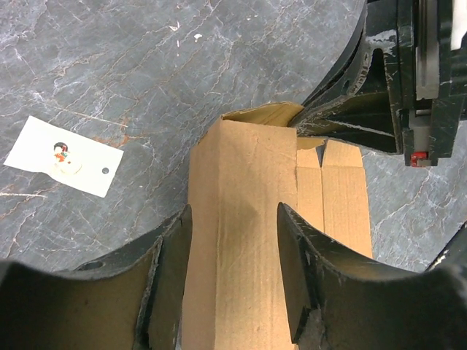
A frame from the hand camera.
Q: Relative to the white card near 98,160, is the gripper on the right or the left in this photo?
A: right
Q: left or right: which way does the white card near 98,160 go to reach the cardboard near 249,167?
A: right
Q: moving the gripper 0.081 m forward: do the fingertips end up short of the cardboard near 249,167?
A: No.
